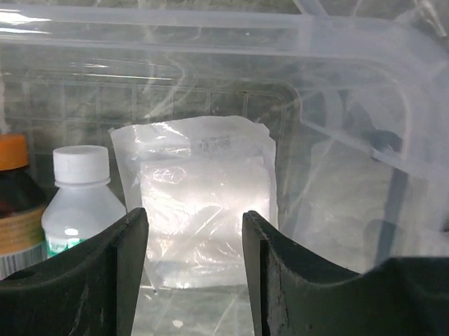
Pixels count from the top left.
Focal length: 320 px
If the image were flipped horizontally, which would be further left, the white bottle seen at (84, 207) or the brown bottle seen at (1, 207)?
the white bottle
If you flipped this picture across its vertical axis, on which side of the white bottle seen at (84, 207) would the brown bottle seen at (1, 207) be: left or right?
right
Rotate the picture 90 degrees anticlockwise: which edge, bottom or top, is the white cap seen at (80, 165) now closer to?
bottom
